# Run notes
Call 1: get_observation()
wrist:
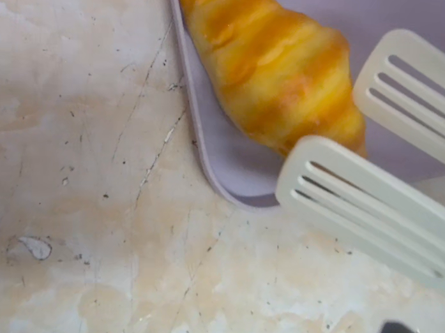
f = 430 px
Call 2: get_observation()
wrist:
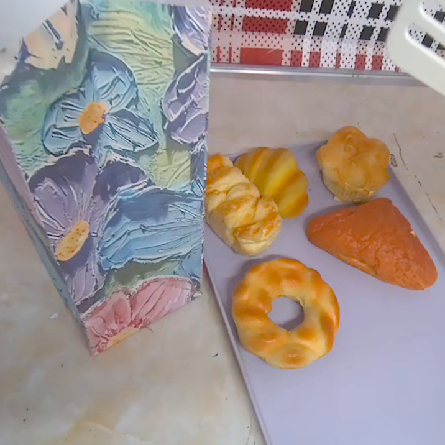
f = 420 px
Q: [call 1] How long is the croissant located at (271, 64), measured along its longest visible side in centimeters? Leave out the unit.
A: 11.3
